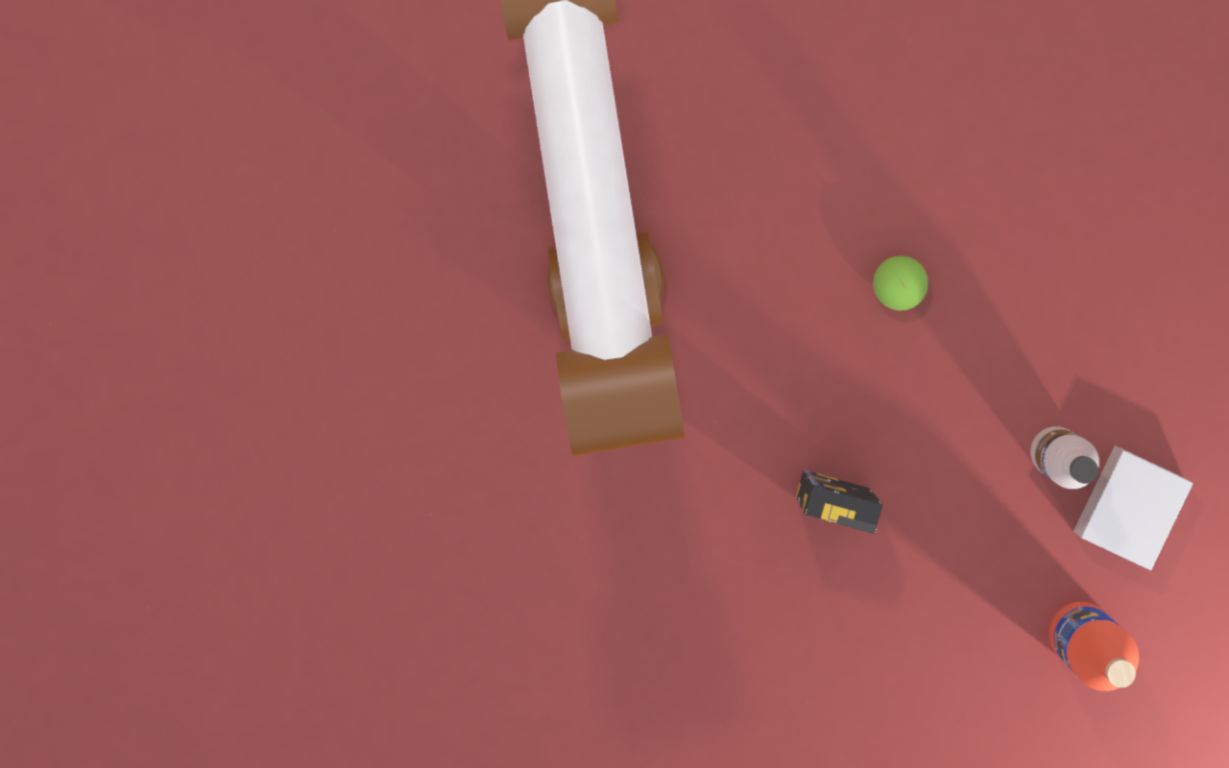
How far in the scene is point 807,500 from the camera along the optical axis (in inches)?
140.91

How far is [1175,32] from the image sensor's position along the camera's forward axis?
3706mm

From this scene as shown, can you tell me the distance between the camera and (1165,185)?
12.200ft

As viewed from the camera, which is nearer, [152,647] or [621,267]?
[621,267]

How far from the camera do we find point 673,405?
3.103m

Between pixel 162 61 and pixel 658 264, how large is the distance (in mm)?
629

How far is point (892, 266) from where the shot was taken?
3.674m

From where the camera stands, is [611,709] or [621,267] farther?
[611,709]

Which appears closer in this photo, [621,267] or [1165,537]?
[621,267]

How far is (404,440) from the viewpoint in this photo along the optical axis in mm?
3739

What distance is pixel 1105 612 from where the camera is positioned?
3705mm

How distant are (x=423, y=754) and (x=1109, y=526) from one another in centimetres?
85.5

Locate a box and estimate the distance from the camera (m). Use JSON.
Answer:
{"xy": [838, 501], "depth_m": 3.556}

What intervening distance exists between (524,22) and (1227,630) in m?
1.200

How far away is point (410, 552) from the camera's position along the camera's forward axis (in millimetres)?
3748

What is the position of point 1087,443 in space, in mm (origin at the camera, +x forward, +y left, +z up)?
(3595, -539, -67)

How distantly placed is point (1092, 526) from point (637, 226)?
2.096 ft

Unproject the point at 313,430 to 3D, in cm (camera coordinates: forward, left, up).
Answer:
(373.8, 35.7, -5.5)
